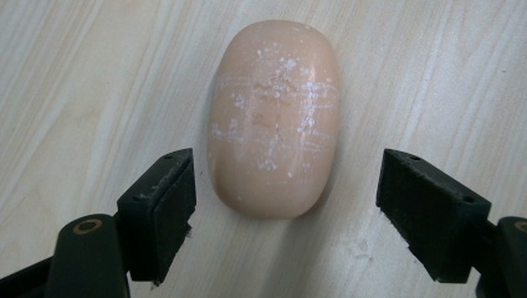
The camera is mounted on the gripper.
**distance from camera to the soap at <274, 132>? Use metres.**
The camera is 0.111 m from the soap at <274, 132>.

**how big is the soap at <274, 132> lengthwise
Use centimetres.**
It's about 8.9 cm long.

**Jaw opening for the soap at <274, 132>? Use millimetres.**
Close to 56 mm.

